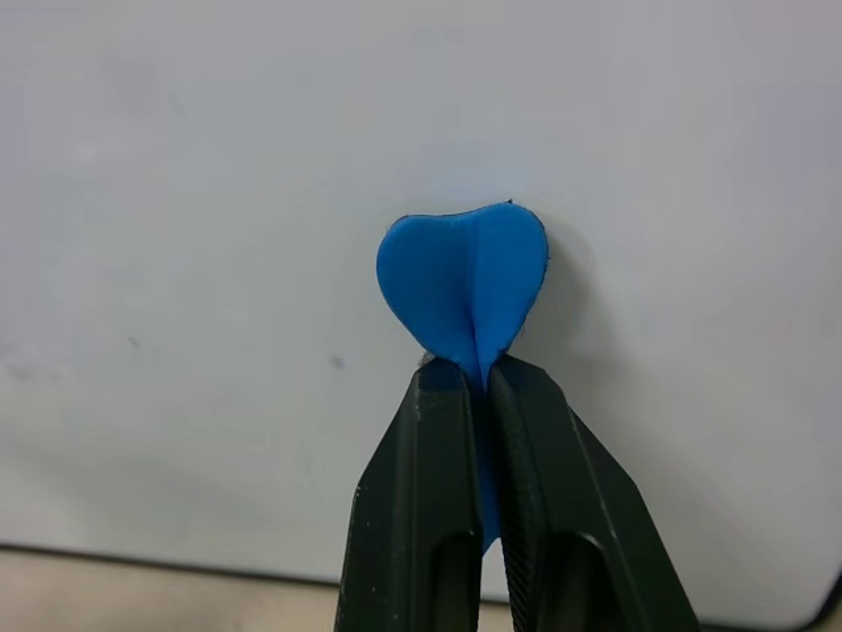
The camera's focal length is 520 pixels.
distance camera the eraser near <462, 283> 0.092 m
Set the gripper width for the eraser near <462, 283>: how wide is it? 0.028 m
